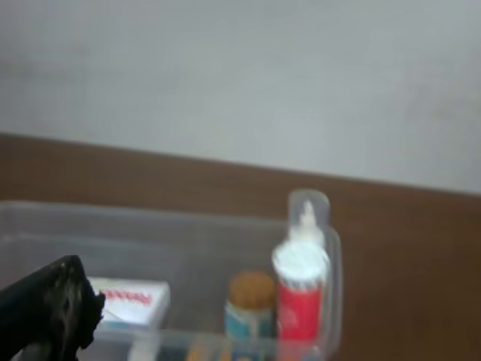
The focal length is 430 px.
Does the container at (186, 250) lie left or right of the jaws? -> Left
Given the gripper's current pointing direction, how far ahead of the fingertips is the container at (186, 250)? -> ~23.0 cm
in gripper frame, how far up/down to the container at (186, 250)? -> Down by 19.5 cm
